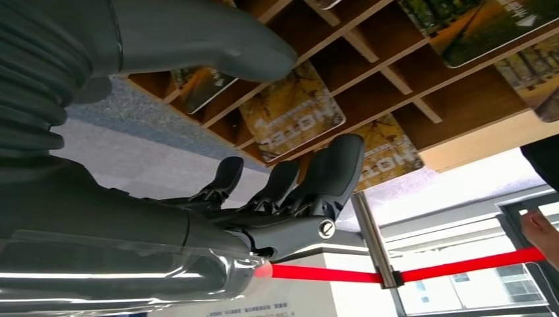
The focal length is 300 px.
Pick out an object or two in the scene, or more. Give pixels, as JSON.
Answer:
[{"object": "leafy yellow card", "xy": [294, 108]}]

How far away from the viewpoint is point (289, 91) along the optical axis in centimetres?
18.4
